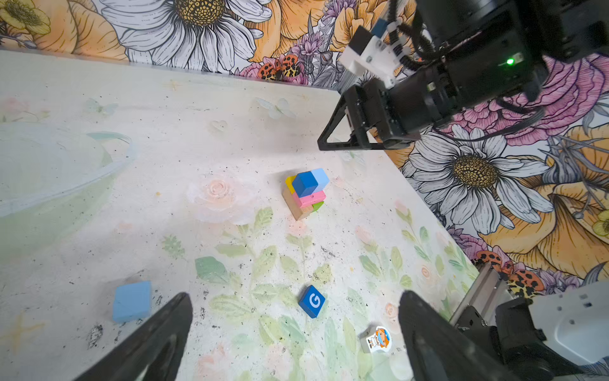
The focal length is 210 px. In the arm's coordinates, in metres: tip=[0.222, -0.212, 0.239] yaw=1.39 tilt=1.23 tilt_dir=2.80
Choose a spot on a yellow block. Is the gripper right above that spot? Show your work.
Yellow block: pixel (290, 179)
Spot straight below the gripper: (214, 358)
Error right in the image ≈ 0.072 m
Error up in the image ≈ 0.249 m
Image right, in the arm's axes = (cos(yaw), sin(yaw)) = (cos(1.39), sin(1.39)) = (0.180, 0.984)
Image up, in the arm's axes = (-sin(yaw), cos(yaw)) = (-0.984, 0.180)
Move = error right × image right + error up × image up = 0.072 × (0.180, 0.984) + 0.249 × (-0.984, 0.180) = (-0.232, 0.116) m
Target = tip + move = (0.222, -0.212) + (-0.232, 0.116) = (-0.010, -0.096) m
Distance to move = √((-0.232)² + 0.116²) = 0.259 m
Lined up (within 0.02 m)? 0.259 ≥ 0.02, so no
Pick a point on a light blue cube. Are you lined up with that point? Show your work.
Light blue cube: pixel (132, 306)
Spot straight below the gripper: (214, 358)
Error right in the image ≈ -0.096 m
Error up in the image ≈ 0.035 m
Image right, in the arm's axes = (cos(yaw), sin(yaw)) = (cos(1.39), sin(1.39)) = (0.180, 0.984)
Image up, in the arm's axes = (-sin(yaw), cos(yaw)) = (-0.984, 0.180)
Move = error right × image right + error up × image up = -0.096 × (0.180, 0.984) + 0.035 × (-0.984, 0.180) = (-0.052, -0.088) m
Target = tip + move = (0.222, -0.212) + (-0.052, -0.088) = (0.170, -0.300) m
Distance to move = √((-0.052)² + (-0.088)²) = 0.102 m
Lined up (within 0.02 m)? 0.102 ≥ 0.02, so no
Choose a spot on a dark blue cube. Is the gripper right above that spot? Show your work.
Dark blue cube: pixel (311, 300)
Spot straight below the gripper: (214, 358)
Error right in the image ≈ 0.122 m
Error up in the image ≈ 0.065 m
Image right, in the arm's axes = (cos(yaw), sin(yaw)) = (cos(1.39), sin(1.39)) = (0.180, 0.984)
Image up, in the arm's axes = (-sin(yaw), cos(yaw)) = (-0.984, 0.180)
Move = error right × image right + error up × image up = 0.122 × (0.180, 0.984) + 0.065 × (-0.984, 0.180) = (-0.042, 0.132) m
Target = tip + move = (0.222, -0.212) + (-0.042, 0.132) = (0.180, -0.080) m
Distance to move = √((-0.042)² + 0.132²) = 0.139 m
Lined up (within 0.02 m)? 0.139 ≥ 0.02, so no
